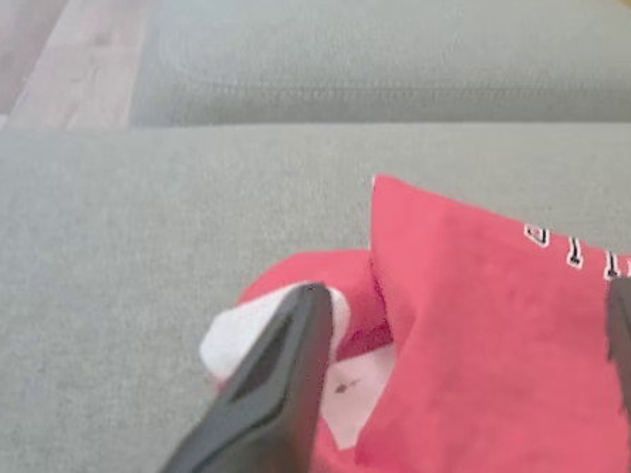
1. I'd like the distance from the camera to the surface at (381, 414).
16.2cm.
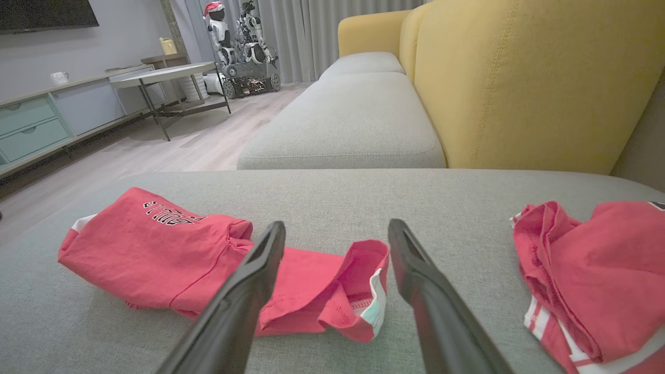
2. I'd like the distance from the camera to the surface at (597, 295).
18.7cm.
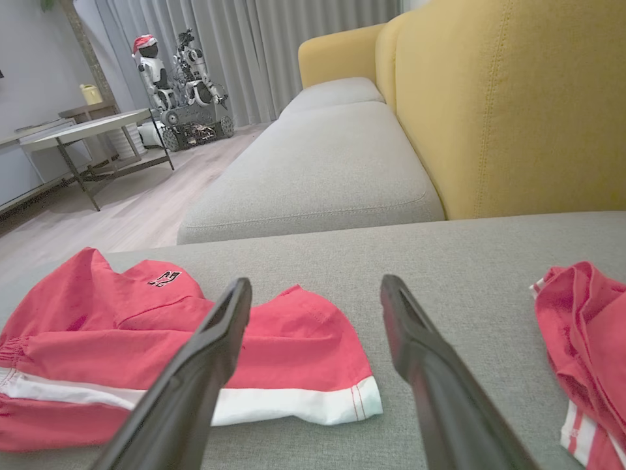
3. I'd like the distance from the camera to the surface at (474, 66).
47.5cm.
